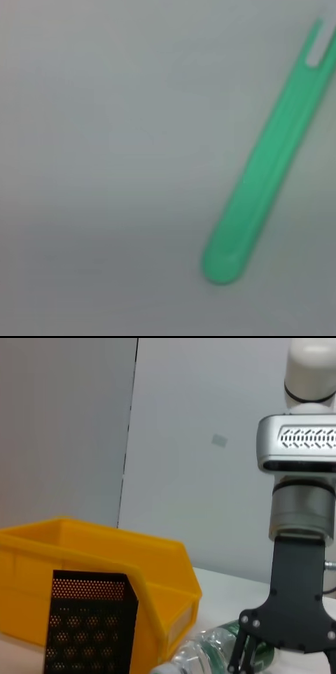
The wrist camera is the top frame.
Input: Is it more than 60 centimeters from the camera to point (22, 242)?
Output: no
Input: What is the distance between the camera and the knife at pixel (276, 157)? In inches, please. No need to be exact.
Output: 10 inches
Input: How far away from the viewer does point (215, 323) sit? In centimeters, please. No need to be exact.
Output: 25 centimeters
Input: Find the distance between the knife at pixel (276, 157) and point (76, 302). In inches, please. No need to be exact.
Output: 4 inches
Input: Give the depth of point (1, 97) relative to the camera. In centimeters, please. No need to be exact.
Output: 32 centimeters
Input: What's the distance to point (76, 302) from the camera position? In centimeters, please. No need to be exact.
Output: 26 centimeters
